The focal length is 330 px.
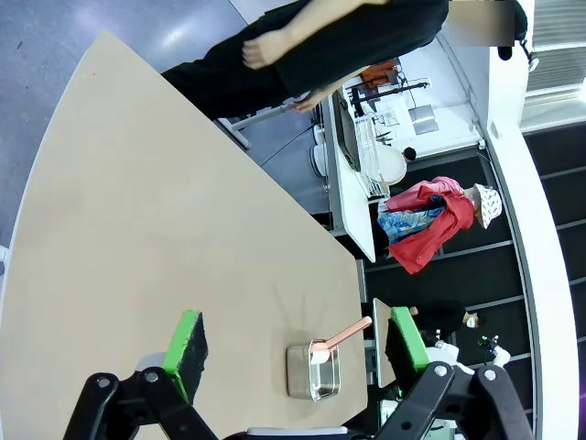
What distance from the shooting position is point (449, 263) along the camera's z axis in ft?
14.015

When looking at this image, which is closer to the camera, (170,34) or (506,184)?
(170,34)

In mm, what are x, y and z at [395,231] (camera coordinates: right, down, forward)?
(658, 41, 2066)

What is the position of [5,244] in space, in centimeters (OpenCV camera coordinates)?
(-95.8, 6.4, 81.3)

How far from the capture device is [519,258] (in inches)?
146.47

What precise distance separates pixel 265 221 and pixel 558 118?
5346 millimetres

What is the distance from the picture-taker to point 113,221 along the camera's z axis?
0.335 m

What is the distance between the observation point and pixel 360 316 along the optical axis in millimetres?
1207

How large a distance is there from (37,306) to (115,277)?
0.332 ft

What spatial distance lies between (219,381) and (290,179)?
2841mm

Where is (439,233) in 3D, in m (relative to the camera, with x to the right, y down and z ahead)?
(0.853, 0.048, 1.811)

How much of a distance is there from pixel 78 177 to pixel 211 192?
0.796 feet

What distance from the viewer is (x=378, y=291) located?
4703mm

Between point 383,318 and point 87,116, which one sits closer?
point 87,116

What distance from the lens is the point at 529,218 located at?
368.2cm

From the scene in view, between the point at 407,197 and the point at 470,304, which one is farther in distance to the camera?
the point at 470,304

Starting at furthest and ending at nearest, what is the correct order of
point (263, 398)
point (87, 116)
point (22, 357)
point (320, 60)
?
1. point (320, 60)
2. point (263, 398)
3. point (87, 116)
4. point (22, 357)

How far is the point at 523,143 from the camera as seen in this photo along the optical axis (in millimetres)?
4075

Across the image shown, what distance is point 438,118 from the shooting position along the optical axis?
5111mm

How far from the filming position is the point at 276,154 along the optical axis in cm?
297.7

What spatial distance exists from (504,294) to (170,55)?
4.504 m

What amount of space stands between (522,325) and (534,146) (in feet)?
8.631

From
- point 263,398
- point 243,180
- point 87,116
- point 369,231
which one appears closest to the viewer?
point 87,116
